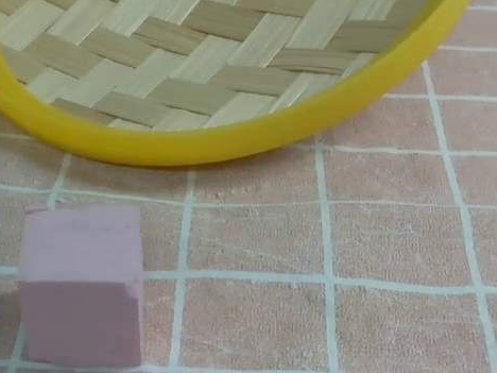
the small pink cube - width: 3.4 centimeters
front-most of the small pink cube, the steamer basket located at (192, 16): The small pink cube
